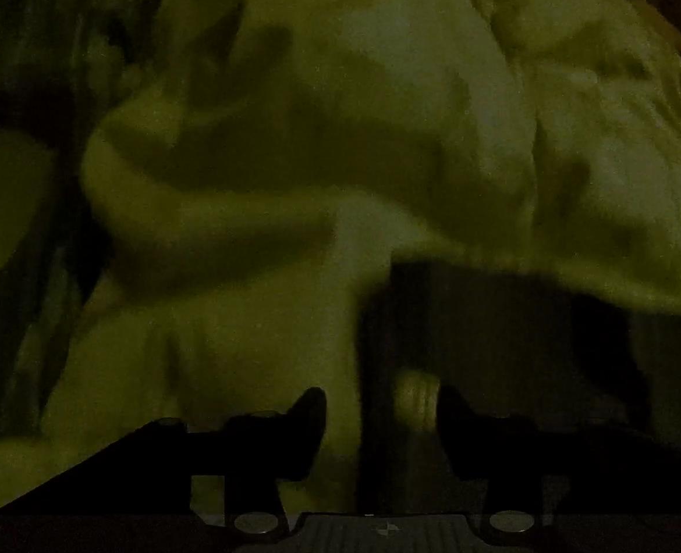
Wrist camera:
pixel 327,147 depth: 21.8 cm.
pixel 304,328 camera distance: 18.6 cm.
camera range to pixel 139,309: 21.1 cm.
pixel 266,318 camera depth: 18.7 cm.
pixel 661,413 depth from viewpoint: 21.4 cm.
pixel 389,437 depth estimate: 18.5 cm.
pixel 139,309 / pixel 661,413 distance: 31.8 cm.
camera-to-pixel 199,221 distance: 20.3 cm.
